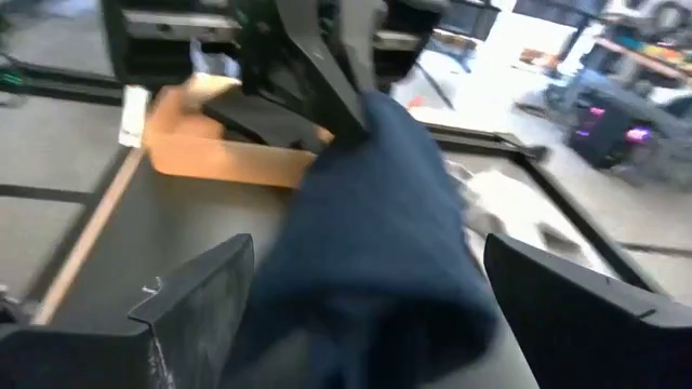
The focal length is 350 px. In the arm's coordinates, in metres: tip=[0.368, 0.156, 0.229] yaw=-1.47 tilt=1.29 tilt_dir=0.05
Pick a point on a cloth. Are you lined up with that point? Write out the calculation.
Cloth: at (373, 205)
Where the gripper would land if lowered straight down: below the picture
Gap right in the picture ≈ 0.002 m
Gap up in the picture ≈ 0.029 m
Picture right, in the arm's axes = (cos(yaw), sin(yaw)) = (cos(-1.47), sin(-1.47)) = (0.101, -0.995)
Picture up, in the arm's axes = (-sin(yaw), cos(yaw)) = (0.995, 0.101)
Move = gap right * picture right + gap up * picture up = 0.002 * (0.101, -0.995) + 0.029 * (0.995, 0.101) = (0.029, 0.001) m
New position = tip + move = (0.368, 0.156) + (0.029, 0.001) = (0.397, 0.157) m
Distance to move = sqrt(0.029^2 + 0.001^2) = 0.029 m
Lined up (within 0.02 m)? 0.029 >= 0.02, so no
